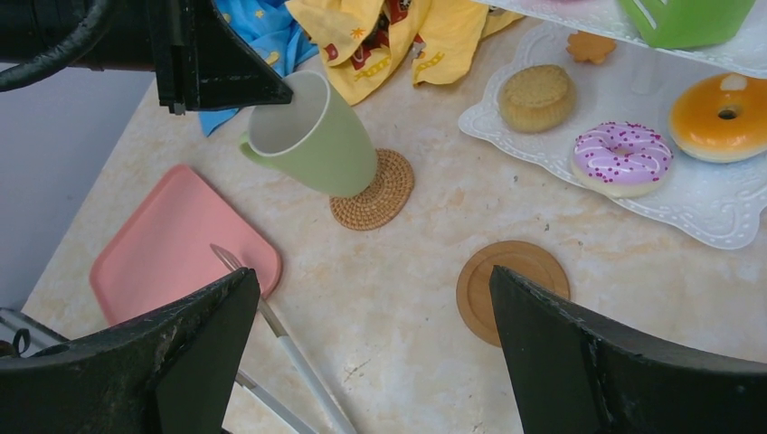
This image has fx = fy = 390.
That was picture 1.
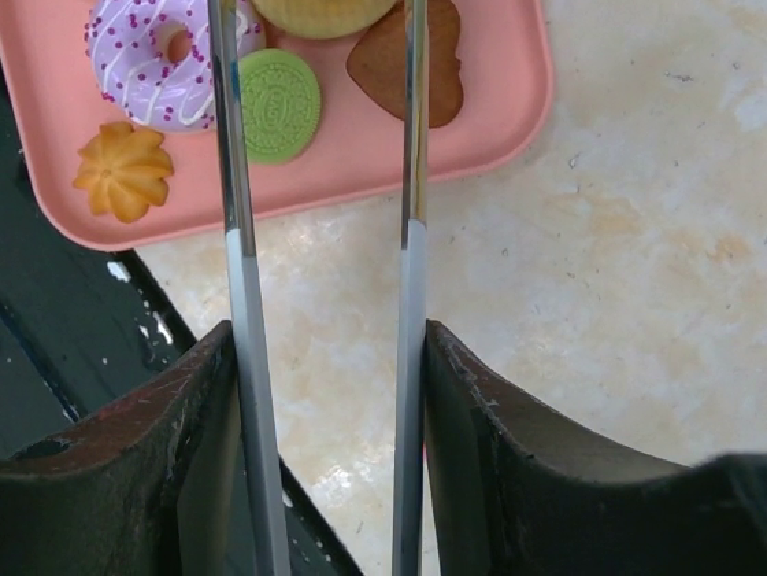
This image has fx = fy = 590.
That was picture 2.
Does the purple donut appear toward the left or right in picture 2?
left
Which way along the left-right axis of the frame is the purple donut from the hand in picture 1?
right
